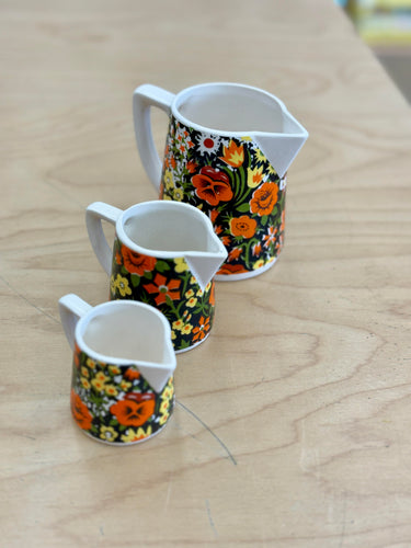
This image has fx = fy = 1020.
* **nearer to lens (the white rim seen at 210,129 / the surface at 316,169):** white rim seen at 210,129
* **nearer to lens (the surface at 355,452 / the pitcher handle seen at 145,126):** surface at 355,452
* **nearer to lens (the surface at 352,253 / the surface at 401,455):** surface at 401,455
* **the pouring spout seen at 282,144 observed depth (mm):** 603
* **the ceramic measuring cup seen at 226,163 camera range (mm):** 600
